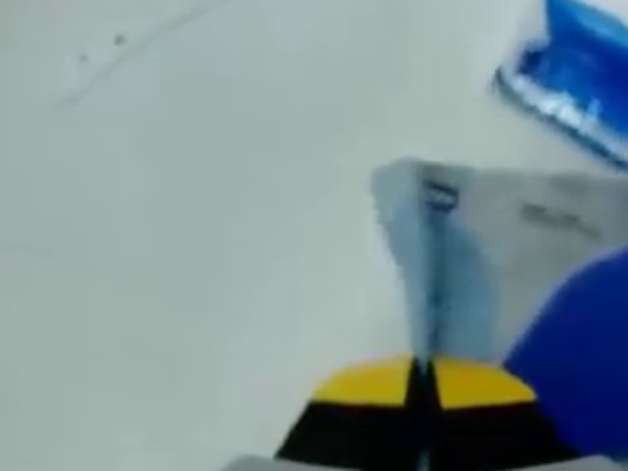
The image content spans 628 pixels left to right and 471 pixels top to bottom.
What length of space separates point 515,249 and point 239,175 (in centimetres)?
13.7

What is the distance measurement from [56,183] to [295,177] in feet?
0.51

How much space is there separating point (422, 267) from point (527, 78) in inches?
6.31

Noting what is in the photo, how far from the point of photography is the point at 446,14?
0.807 ft

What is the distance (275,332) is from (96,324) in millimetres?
92

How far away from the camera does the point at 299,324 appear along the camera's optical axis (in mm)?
172

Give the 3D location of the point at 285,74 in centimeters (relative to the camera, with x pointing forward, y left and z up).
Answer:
(23.6, 2.0, 9.3)

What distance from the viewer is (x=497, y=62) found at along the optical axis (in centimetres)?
22.1

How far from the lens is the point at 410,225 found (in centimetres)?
11.3

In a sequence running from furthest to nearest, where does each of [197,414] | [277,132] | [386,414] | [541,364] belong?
[277,132] → [197,414] → [541,364] → [386,414]

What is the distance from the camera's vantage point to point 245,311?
0.583 feet

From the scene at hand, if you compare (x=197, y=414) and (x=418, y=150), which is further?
(x=418, y=150)

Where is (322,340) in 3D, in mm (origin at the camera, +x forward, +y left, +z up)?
(167, -2, -42)

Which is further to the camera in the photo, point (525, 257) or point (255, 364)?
point (255, 364)

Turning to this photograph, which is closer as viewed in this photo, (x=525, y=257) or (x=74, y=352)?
(x=525, y=257)

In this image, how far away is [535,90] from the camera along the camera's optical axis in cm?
20.0

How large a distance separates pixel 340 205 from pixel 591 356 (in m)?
0.12

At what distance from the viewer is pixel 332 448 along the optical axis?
0.08 meters

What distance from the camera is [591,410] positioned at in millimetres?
103

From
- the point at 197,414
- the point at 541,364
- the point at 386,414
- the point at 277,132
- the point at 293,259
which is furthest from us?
the point at 277,132

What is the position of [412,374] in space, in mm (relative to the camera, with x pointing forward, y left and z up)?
(101, -23, -36)

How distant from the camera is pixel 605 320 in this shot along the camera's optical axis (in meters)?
0.11

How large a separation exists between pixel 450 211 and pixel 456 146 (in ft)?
0.31
